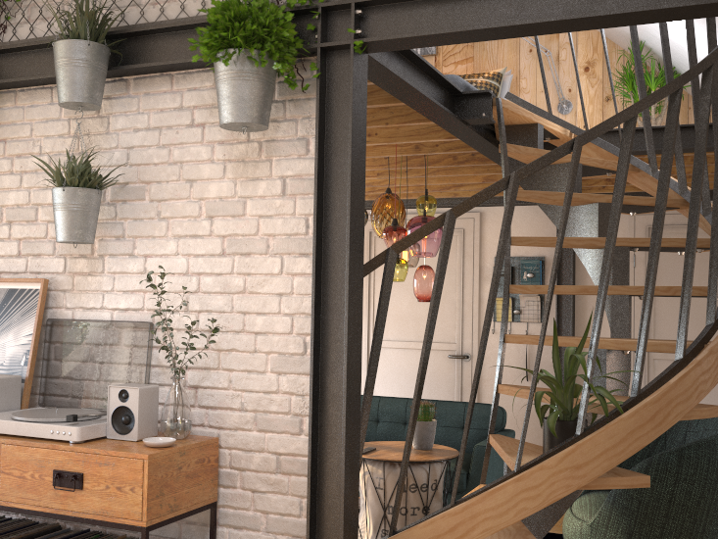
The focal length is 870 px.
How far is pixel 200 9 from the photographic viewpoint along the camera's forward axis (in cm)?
295

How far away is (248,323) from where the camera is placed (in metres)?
3.18

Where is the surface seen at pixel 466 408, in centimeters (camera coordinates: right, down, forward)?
(77, 99, 623)

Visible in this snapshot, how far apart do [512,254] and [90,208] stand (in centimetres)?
495

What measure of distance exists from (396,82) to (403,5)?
54cm

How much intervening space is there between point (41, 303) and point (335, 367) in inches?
51.6

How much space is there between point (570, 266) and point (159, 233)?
4721mm

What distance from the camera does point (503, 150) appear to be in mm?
4163

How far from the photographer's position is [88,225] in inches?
128

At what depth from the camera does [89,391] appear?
11.2 ft

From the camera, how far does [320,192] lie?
9.90 feet

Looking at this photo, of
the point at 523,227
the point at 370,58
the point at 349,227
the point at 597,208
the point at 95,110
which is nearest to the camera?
the point at 349,227

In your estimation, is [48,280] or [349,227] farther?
[48,280]

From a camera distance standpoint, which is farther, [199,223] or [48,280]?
[48,280]

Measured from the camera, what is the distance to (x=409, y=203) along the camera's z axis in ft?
25.9

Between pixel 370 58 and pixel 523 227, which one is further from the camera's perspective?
pixel 523 227

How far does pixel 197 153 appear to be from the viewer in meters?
3.30

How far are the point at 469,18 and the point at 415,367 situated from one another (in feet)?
17.4

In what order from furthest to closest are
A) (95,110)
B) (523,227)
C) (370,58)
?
(523,227)
(95,110)
(370,58)

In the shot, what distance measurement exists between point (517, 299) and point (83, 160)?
4808 millimetres

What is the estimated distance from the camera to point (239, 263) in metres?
3.21

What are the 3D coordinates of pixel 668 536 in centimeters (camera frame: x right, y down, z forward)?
(137, 119, 389)

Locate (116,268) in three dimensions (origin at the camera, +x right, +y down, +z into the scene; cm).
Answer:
(-96, -1, 342)
